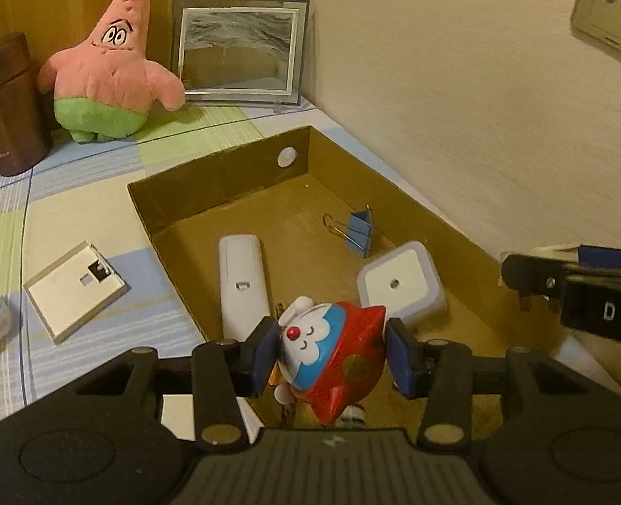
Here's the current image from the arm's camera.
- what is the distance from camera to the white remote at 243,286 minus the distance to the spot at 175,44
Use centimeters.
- roughly -20.6 centimeters
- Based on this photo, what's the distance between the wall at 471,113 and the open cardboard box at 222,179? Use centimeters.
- roughly 26.3 centimeters
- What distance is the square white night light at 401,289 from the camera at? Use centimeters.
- roughly 27.9 centimeters
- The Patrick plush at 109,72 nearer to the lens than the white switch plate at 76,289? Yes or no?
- no
